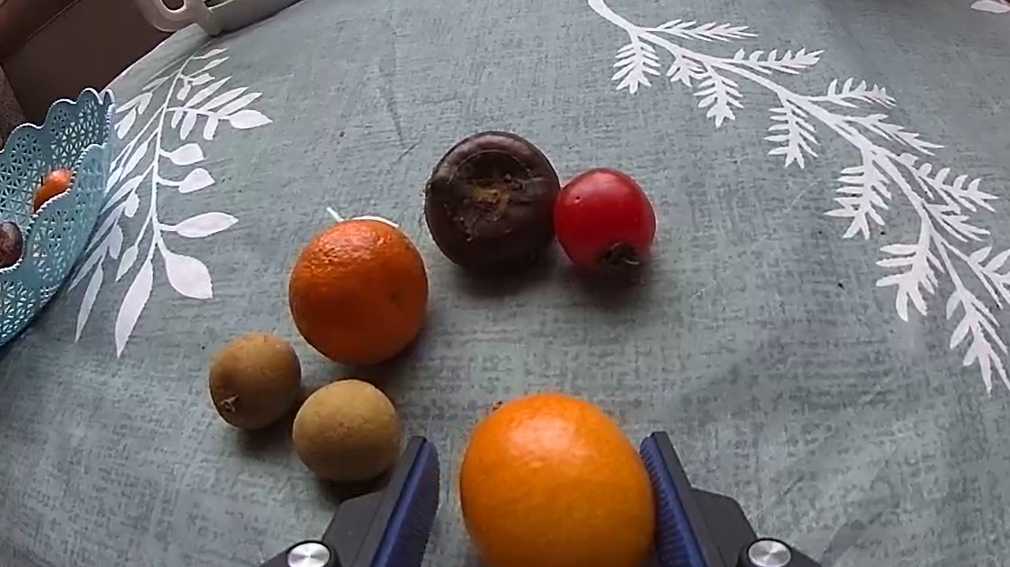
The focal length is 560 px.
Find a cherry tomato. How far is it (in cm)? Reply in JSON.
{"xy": [601, 212], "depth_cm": 14.7}
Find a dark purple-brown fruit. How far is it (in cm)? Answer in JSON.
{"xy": [490, 191], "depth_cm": 16.0}
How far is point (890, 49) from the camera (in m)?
0.214
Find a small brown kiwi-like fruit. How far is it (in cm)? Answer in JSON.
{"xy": [258, 368], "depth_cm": 13.8}
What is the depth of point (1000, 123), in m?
0.172
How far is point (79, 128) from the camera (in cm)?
26.7
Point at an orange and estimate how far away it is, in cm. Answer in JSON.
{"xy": [551, 483], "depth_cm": 9.4}
